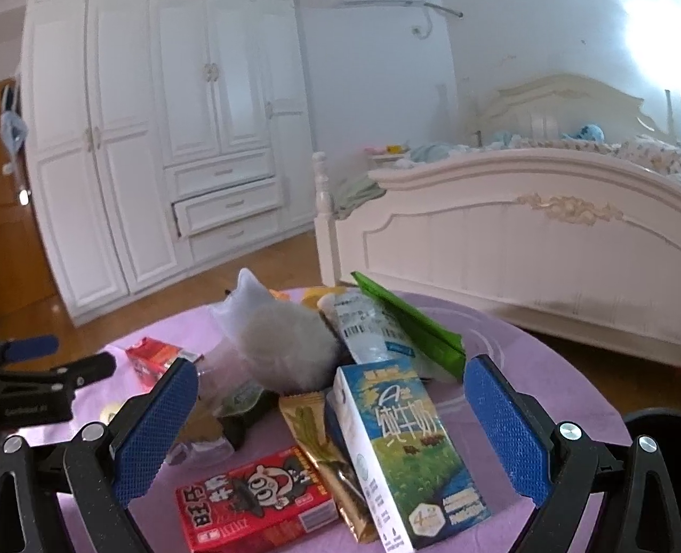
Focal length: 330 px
Report the depth value at point (234,155). Answer in a sentence.
Answer:
The z-distance from the camera to point (234,155) is 2.24 meters.
Depth estimate for point (449,423), please. Answer in a sentence.
Answer:
The z-distance from the camera to point (449,423) is 0.23 meters.
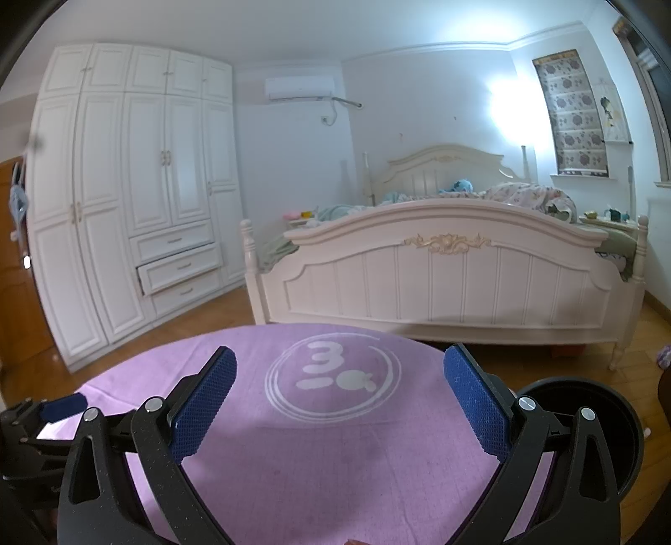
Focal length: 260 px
Report the depth value at point (307,215). Answer in a sentence.
Answer:
The z-distance from the camera to point (307,215) is 2.64 meters.
Depth estimate for point (399,121), please. Answer in a sentence.
Answer:
The z-distance from the camera to point (399,121) is 2.63 meters.
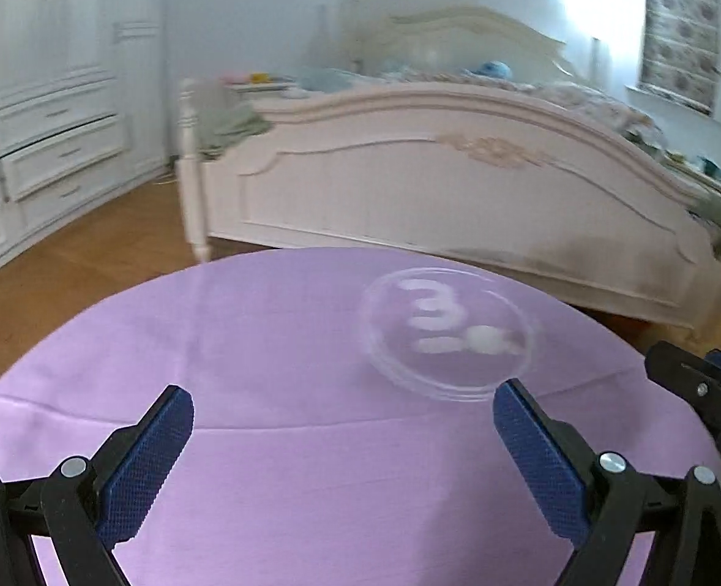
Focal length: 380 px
Report the depth value at point (562,16). Answer in a sentence.
Answer:
The z-distance from the camera to point (562,16) is 2.00 meters.
Depth estimate for point (121,157), please. Answer in a sentence.
Answer:
The z-distance from the camera to point (121,157) is 1.96 meters.
